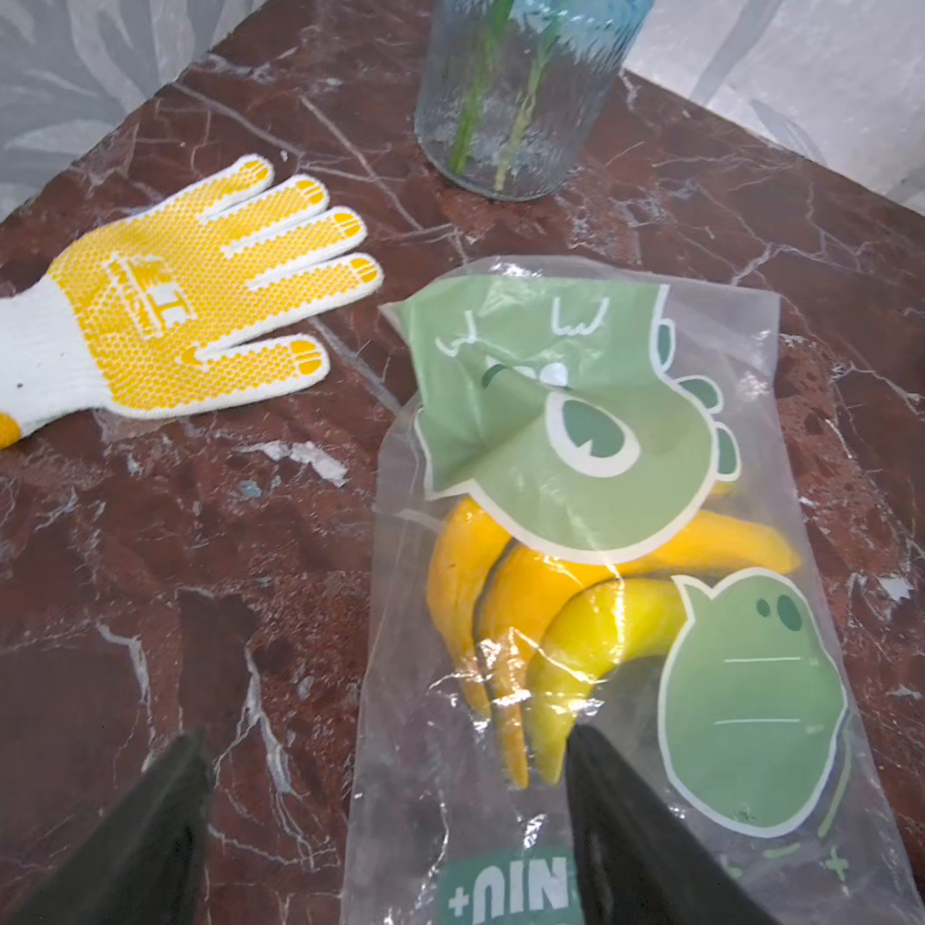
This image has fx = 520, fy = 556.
Which border of the frame, right or left, lies furthest from the yellow banana located at (620, 621)? left
Should someone push the yellow banana located at (620, 621) rightward, as the camera sees it, to bring it within the gripper's reach? no
